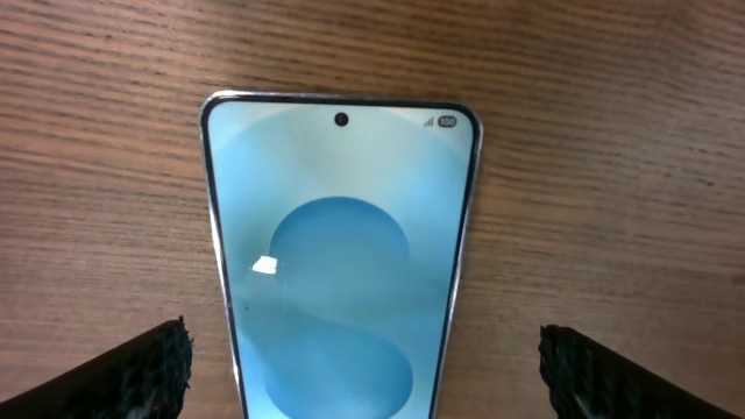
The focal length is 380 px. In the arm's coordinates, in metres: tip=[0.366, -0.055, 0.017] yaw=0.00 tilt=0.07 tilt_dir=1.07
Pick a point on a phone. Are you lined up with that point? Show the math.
Phone: at (342, 172)
Spot straight below the gripper: (367, 291)
Offset right in the picture ≈ -0.006 m
Offset up in the picture ≈ 0.038 m
Picture right, in the arm's axes = (cos(yaw), sin(yaw)) = (cos(0.00), sin(0.00)) = (1.000, 0.000)
Picture up, in the arm's axes = (-sin(yaw), cos(yaw)) = (0.000, 1.000)
Move = offset right × picture right + offset up × picture up = -0.006 × (1.000, 0.000) + 0.038 × (0.000, 1.000) = (-0.006, 0.038) m
Goal = tip + move = (0.366, -0.055) + (-0.006, 0.038) = (0.360, -0.017) m
Length of the move = √((-0.006)² + 0.038²) = 0.038 m
Lined up (within 0.02 m)? 0.038 ≥ 0.02, so no
